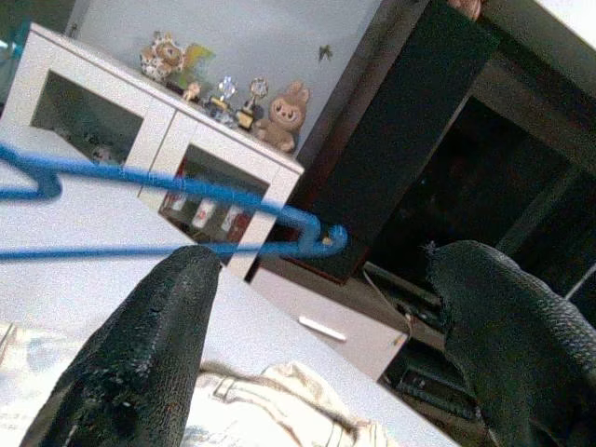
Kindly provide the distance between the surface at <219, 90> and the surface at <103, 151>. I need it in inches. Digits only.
17.0
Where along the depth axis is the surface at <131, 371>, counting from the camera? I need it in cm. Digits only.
5.7
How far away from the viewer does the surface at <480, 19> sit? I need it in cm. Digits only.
131.3
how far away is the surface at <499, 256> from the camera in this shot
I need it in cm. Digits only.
8.4
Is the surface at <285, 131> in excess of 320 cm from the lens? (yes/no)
no
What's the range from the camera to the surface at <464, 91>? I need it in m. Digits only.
1.074
